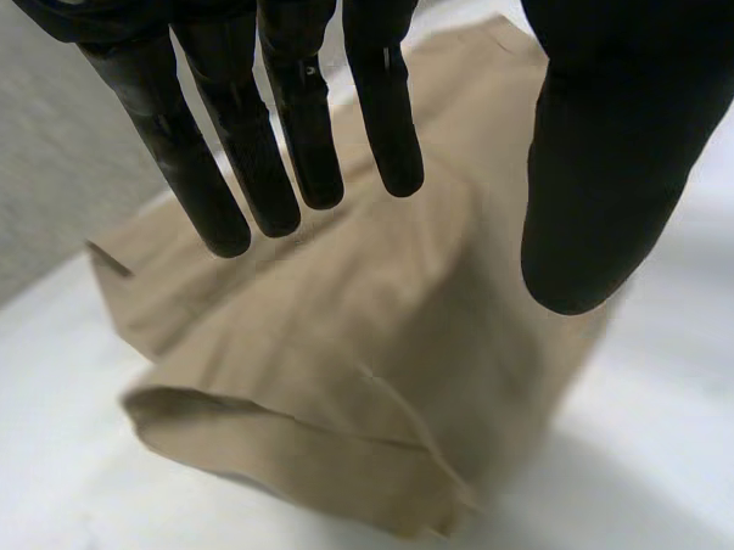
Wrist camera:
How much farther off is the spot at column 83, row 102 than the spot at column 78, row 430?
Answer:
14.7 inches
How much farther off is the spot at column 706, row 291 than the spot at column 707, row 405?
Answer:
1.3 inches
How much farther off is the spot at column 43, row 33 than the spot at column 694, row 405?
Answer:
19.0 inches
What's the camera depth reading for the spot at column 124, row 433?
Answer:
10.9 inches
